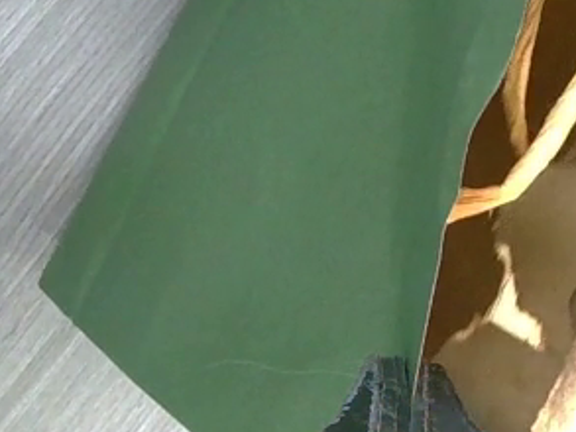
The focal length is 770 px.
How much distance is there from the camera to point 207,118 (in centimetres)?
25.9

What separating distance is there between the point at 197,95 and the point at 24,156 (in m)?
0.14

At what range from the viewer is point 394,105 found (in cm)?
16.2

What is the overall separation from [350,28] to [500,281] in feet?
0.26

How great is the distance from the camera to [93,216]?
32.6 centimetres

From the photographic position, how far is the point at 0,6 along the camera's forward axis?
0.38m

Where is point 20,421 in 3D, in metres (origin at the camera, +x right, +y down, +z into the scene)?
(-0.125, 0.098, 0.385)

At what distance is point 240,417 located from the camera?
175mm

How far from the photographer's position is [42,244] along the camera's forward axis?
15.12 inches

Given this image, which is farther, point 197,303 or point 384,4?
point 197,303

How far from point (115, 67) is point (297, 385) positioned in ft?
0.87

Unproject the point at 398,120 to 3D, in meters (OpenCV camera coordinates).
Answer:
(0.023, -0.019, 0.158)

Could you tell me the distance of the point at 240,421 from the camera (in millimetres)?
174

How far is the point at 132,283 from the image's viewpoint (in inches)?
10.12

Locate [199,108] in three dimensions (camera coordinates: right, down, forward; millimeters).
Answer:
(-29, -36, 272)

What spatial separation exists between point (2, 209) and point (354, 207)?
26.2 centimetres

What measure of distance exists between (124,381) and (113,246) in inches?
5.00

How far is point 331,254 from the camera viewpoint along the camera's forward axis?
0.539 feet

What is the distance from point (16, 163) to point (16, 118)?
21 millimetres
